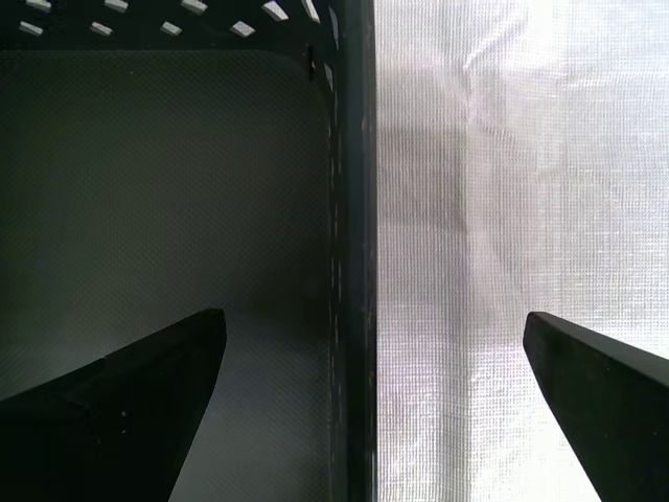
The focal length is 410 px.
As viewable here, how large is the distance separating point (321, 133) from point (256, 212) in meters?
0.030

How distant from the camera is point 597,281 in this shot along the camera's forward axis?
4.74 inches

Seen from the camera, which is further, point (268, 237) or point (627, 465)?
point (268, 237)

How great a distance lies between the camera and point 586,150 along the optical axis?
0.393 ft

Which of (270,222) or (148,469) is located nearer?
(148,469)

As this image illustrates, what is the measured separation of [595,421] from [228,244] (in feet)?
0.325

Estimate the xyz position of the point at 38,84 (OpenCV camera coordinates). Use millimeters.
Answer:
(-88, -49, 116)

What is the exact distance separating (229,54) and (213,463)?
11.9 centimetres

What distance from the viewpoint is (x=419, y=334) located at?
0.394 ft

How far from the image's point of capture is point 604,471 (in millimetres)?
79

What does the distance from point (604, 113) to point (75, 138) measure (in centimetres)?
15.6

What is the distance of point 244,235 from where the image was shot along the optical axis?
0.118 meters

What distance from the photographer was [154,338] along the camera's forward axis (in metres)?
0.085

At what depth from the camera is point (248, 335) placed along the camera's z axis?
11.9 centimetres

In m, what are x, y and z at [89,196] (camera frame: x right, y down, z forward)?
(-0.073, -0.017, 0.117)

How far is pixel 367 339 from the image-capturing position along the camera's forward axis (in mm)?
73

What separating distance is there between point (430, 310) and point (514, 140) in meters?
0.056

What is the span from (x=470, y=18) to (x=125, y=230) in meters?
0.119

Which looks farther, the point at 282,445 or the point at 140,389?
the point at 282,445

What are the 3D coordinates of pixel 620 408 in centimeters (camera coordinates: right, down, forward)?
(5.2, 2.9, 7.5)

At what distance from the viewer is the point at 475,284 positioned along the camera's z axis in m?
0.119
